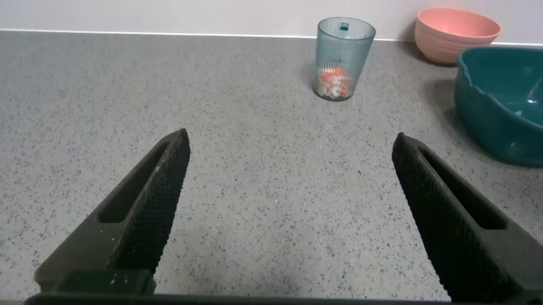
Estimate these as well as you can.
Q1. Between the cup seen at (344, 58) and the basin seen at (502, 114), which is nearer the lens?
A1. The basin

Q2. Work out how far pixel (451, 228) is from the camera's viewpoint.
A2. About 3.2 inches

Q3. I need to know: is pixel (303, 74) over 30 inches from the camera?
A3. No

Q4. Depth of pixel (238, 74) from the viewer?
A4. About 20.4 inches

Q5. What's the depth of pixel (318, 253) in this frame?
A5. About 10.8 inches

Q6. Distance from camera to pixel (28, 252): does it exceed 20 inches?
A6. No

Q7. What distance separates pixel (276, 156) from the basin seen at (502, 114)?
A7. About 11.0 inches

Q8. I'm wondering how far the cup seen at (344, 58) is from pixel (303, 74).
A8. About 4.9 inches

